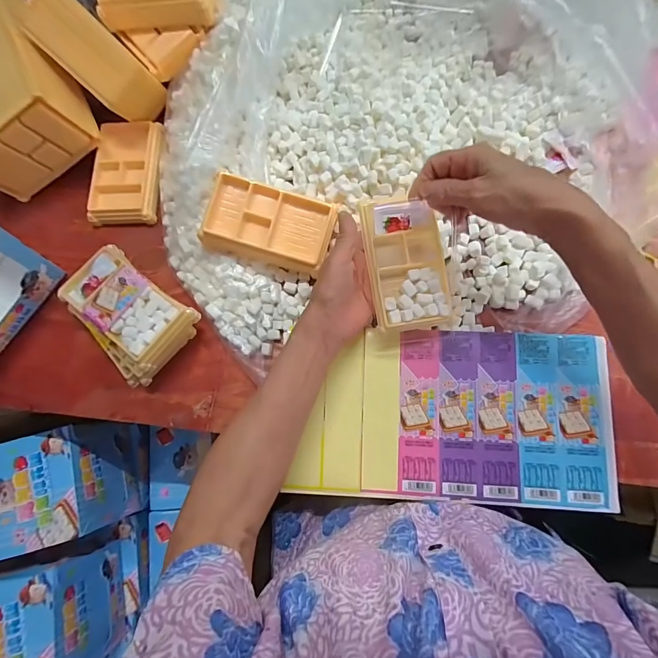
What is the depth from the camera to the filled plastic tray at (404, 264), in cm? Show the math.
Edges: (395, 198), (417, 329)
Physical span parallel to the image plane ~ 13.4 cm
Apparent span = sqrt((417 - 395)**2 + (329 - 198)**2) = 133 px
Focal length ~ 360 px
Distance from the camera = focal length * physical span / apparent span = 360 * 13.4 / 133 = 36.3 cm
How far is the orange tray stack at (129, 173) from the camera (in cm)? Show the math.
Edges: (129, 122), (121, 224)
Physical span parallel to the image plane ~ 13.3 cm
Apparent span = sqrt((129 - 121)**2 + (224 - 122)**2) = 102 px
Distance from the camera = focal length * physical span / apparent span = 360 * 13.3 / 102 = 46.9 cm
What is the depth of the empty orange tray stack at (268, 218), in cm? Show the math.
Edges: (206, 207), (330, 243)
Physical span parallel to the image plane ~ 14.3 cm
Apparent span = sqrt((330 - 206)**2 + (243 - 207)**2) = 129 px
Distance from the camera = focal length * physical span / apparent span = 360 * 14.3 / 129 = 39.9 cm
